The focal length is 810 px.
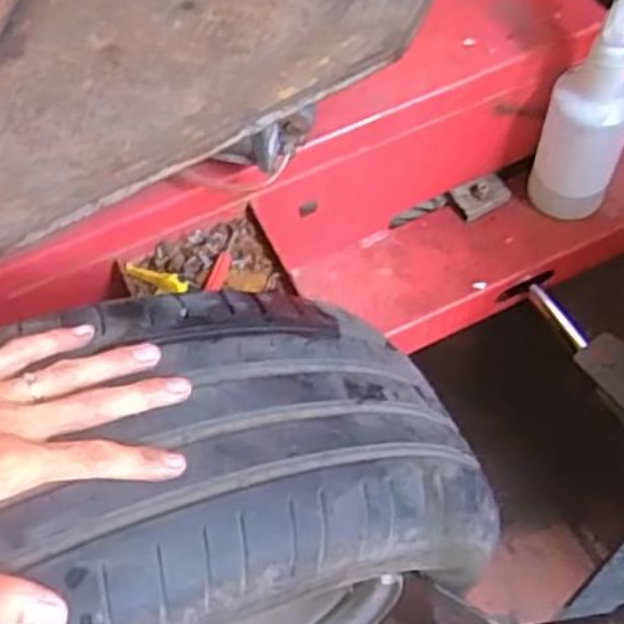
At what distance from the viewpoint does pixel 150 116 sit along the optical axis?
0.560 meters

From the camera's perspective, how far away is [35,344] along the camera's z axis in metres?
0.479

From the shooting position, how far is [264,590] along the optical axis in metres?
0.459

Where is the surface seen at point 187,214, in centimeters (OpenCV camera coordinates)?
(-11.6, -9.1, 76.4)

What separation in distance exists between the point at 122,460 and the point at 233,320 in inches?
5.85

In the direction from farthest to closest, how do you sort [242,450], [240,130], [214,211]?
1. [214,211]
2. [240,130]
3. [242,450]

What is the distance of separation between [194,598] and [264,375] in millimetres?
152

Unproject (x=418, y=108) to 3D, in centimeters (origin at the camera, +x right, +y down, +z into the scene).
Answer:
(10.6, -20.1, 80.4)

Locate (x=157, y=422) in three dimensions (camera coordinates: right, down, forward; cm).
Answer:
(-9.0, 6.5, 47.5)

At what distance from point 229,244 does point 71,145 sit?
0.828 ft

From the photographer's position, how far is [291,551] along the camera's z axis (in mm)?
466

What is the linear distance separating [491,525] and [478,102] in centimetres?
42.5

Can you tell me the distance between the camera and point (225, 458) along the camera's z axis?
47.6 cm

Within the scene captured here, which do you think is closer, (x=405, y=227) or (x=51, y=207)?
(x=51, y=207)

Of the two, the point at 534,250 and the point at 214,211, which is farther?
the point at 534,250

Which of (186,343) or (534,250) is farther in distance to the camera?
(534,250)

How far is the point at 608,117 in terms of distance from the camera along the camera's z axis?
0.808m

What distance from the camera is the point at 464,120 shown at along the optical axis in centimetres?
84.6

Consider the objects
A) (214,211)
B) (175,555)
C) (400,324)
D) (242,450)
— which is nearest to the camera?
(175,555)

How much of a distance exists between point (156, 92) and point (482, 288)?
47.6cm

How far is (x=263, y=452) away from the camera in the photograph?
48.7 cm

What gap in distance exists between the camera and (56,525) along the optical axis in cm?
43.0

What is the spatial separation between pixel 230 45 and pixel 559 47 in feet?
1.341
